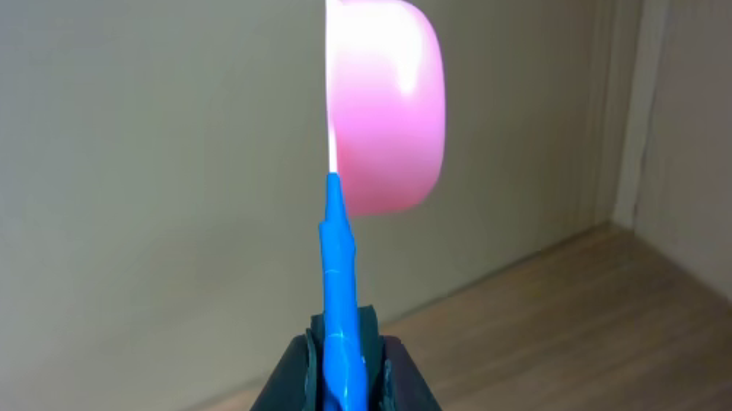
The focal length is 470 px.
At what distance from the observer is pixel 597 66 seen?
54.2 centimetres

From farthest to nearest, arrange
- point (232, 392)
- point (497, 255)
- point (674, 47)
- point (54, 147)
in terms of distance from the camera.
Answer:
point (497, 255) > point (232, 392) > point (674, 47) > point (54, 147)

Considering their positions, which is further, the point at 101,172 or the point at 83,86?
the point at 101,172

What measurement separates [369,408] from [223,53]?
370 mm

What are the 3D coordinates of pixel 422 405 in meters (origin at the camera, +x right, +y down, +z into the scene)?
(0.008, 0.028, 0.068)

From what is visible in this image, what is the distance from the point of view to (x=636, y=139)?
0.600 metres

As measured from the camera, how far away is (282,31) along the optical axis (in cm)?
39.5

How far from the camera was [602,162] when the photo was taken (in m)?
0.627

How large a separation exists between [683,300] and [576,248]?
0.137 m

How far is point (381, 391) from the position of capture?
0.261ft

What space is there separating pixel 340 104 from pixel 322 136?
1.097ft

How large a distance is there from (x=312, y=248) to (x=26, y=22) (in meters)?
0.330

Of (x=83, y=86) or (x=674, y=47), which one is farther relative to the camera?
(x=674, y=47)

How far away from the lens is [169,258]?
1.537 feet

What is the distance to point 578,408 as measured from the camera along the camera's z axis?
1.657 feet

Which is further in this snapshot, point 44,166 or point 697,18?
point 697,18

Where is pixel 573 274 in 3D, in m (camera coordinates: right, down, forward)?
(0.274, 0.091, 0.636)

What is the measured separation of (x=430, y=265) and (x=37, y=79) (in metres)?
0.463

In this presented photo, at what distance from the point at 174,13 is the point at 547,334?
0.526 meters

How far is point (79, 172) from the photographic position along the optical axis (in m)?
0.395

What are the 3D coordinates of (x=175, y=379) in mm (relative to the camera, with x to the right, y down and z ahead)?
(-225, 205, 555)

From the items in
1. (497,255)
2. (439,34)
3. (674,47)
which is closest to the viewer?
(439,34)

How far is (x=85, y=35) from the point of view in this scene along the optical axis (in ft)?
1.134
